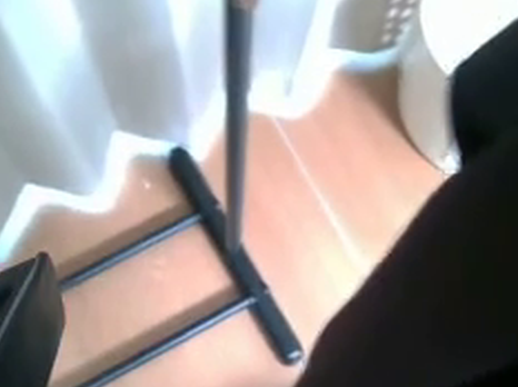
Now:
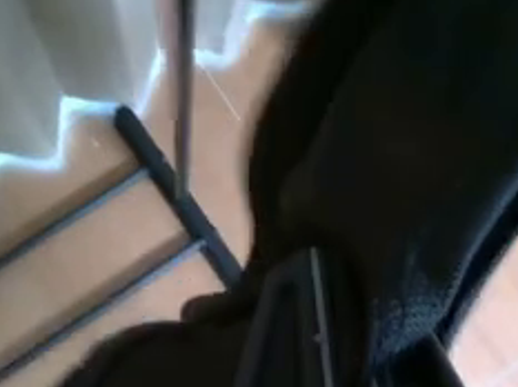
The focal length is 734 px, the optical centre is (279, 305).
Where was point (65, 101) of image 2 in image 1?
[116, 135]
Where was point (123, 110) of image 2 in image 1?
[178, 150]
